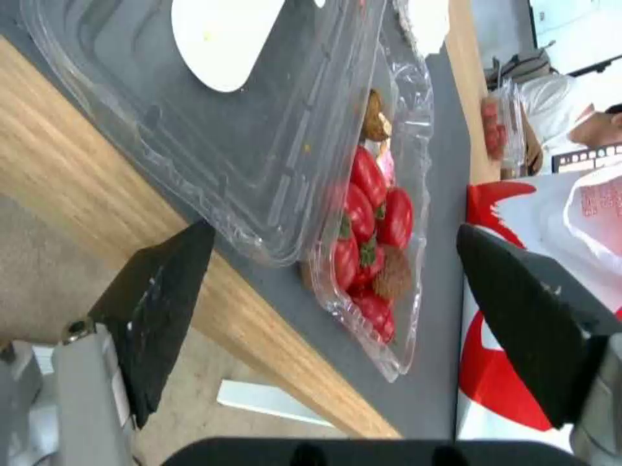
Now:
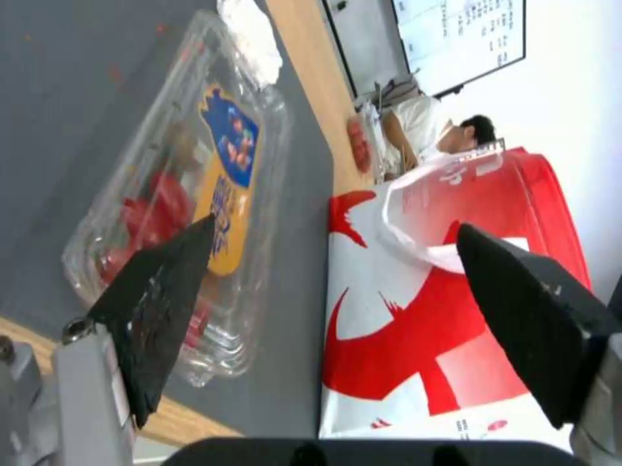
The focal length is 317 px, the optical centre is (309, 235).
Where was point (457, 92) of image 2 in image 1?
[600, 71]
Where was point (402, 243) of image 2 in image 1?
[596, 255]
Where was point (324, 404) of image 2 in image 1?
[460, 412]
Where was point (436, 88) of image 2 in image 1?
[572, 66]
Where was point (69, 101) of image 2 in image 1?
[285, 65]
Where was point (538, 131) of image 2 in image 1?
out of view
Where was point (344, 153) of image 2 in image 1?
[478, 137]
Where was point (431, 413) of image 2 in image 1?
out of view
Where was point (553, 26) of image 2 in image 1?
out of view
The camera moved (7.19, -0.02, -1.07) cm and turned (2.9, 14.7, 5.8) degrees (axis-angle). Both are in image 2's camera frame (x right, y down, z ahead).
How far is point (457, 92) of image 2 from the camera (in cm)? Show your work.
Same point in image 1: (600, 71)
Lens distortion: small, but non-square pixels can throw off triangulation
Depth ≈ 312.1 cm
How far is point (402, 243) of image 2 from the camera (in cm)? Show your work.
Same point in image 1: (596, 255)
Lens distortion: small
Corrected for the turn = (596, 255) rotated by (-2.9, -14.7, -5.8) degrees = (475, 246)
Parallax in x = 475 - 402 = 73 px
Pixels from centre = 475 - 309 = 166 px
Depth = (focal length · move right - pixels from centre · move ahead) / parallax = (317 · 7.19 - 166 · (-1.07)) / 73 = (2279.23 - (-177.62)) / 73 = 2456.85 / 73 = 33.7 cm
